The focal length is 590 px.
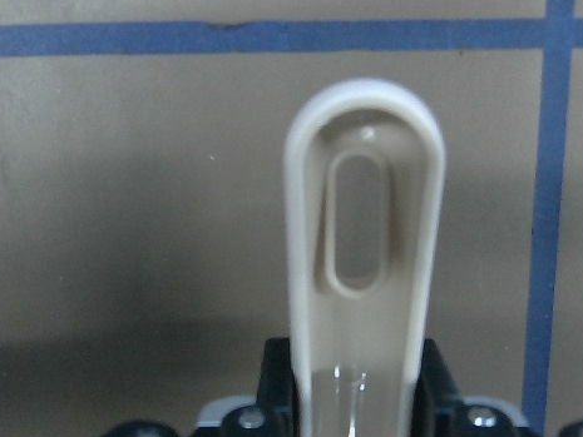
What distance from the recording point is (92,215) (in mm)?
204

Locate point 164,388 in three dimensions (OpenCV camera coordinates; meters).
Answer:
(-0.047, 0.063, 0.216)

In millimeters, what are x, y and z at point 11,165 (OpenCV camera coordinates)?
(-94, -18, 201)

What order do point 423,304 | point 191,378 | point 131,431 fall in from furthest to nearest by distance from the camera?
point 191,378, point 423,304, point 131,431

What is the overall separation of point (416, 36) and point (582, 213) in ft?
0.281

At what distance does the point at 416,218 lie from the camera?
136mm

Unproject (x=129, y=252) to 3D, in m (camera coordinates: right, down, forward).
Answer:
(-0.056, 0.012, 0.206)

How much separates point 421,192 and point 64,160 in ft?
0.415

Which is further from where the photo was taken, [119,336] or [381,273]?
[119,336]

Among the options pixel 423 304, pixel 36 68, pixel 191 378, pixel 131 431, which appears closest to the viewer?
pixel 131 431

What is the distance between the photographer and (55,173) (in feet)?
0.660

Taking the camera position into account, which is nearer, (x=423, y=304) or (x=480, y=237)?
(x=423, y=304)

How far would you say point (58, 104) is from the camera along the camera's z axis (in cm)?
19.7

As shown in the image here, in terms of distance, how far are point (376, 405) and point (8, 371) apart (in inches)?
5.50

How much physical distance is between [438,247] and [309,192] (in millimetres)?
93

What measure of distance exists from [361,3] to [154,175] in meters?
0.089

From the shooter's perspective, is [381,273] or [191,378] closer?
[381,273]

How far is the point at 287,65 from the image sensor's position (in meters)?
0.195

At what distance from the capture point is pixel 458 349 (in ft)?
0.703

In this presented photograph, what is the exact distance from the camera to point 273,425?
0.351 feet

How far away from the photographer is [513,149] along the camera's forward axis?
201 mm

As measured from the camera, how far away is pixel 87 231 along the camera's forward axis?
20.5 centimetres
